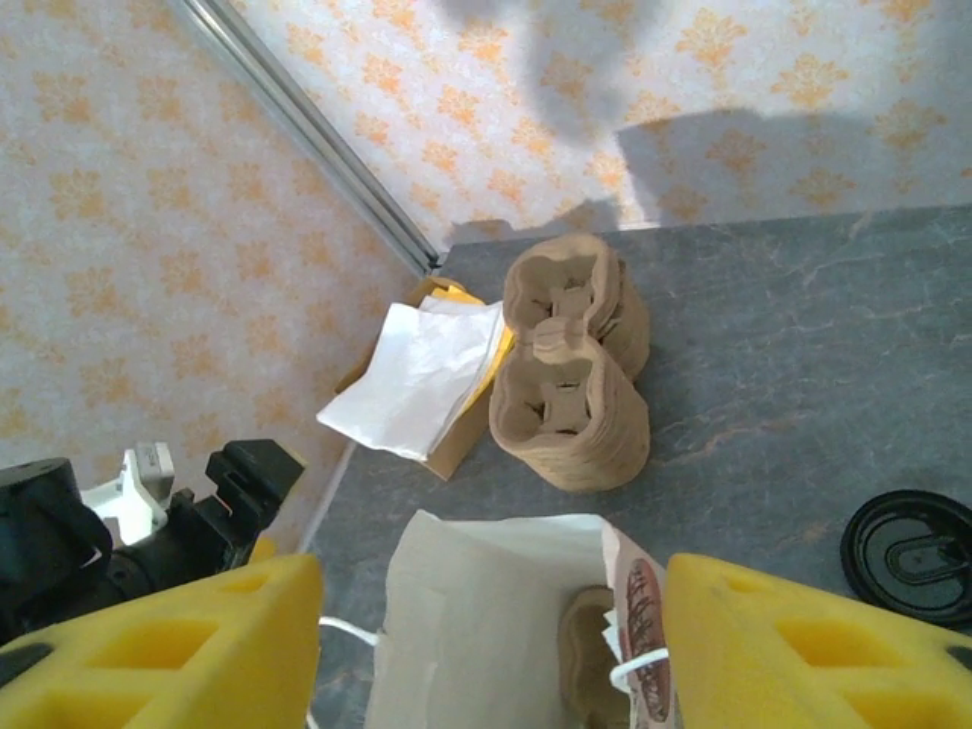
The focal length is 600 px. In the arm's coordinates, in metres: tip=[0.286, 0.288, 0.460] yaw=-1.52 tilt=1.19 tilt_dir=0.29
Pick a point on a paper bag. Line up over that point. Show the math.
Paper bag: pixel (480, 591)
Going straight down, the gripper lands: below the picture
Error right in the picture ≈ -0.153 m
Error up in the picture ≈ 0.089 m
Picture right, in the arm's axes = (cos(yaw), sin(yaw)) = (cos(-1.52), sin(-1.52)) = (0.051, -0.999)
Picture up, in the arm's axes = (-sin(yaw), cos(yaw)) = (0.999, 0.051)
Move = error right * picture right + error up * picture up = -0.153 * (0.051, -0.999) + 0.089 * (0.999, 0.051) = (0.081, 0.157) m
Goal = tip + move = (0.286, 0.288) + (0.081, 0.157) = (0.367, 0.445) m
Length of the move = sqrt(0.081^2 + 0.157^2) = 0.177 m
Lined up before the move (within 0.02 m)? 0.177 >= 0.02, so no
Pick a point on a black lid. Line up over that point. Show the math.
Black lid: pixel (905, 545)
Going straight down, the gripper lands: below the picture
Error right in the picture ≈ 0.096 m
Error up in the picture ≈ 0.123 m
Picture right, in the arm's axes = (cos(yaw), sin(yaw)) = (cos(-1.52), sin(-1.52)) = (0.051, -0.999)
Picture up, in the arm's axes = (-sin(yaw), cos(yaw)) = (0.999, 0.051)
Move = error right * picture right + error up * picture up = 0.096 * (0.051, -0.999) + 0.123 * (0.999, 0.051) = (0.128, -0.090) m
Goal = tip + move = (0.286, 0.288) + (0.128, -0.090) = (0.414, 0.198) m
Length of the move = sqrt(0.128^2 + (-0.090)^2) = 0.156 m
Lined up before the move (within 0.02 m)? 0.156 >= 0.02, so no
